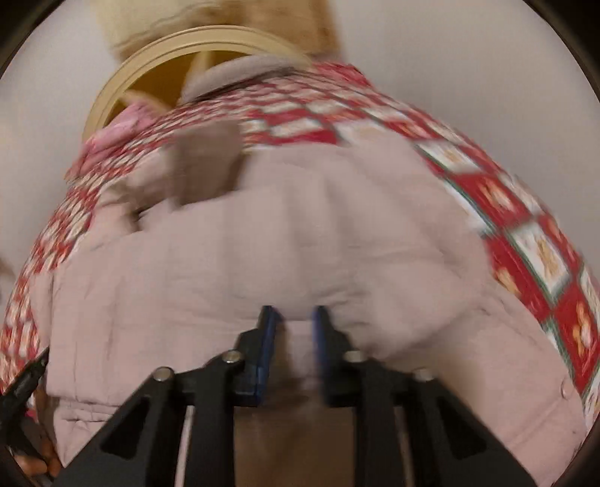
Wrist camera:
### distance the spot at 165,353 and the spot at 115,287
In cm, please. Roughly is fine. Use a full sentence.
Measured in 3D, the distance from the spot at 165,353 to the spot at 115,287 is 7 cm.

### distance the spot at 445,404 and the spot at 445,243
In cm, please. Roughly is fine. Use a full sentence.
Measured in 3D, the distance from the spot at 445,404 to the spot at 445,243 is 10 cm.

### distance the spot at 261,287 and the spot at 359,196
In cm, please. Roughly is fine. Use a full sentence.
Measured in 3D, the distance from the spot at 261,287 to the spot at 359,196 is 8 cm.

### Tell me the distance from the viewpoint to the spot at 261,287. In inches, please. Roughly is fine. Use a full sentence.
The distance between the lens and the spot at 261,287 is 4 in.

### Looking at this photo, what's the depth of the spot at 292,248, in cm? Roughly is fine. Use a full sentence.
The spot at 292,248 is at a depth of 12 cm.

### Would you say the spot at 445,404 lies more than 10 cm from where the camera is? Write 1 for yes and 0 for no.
0

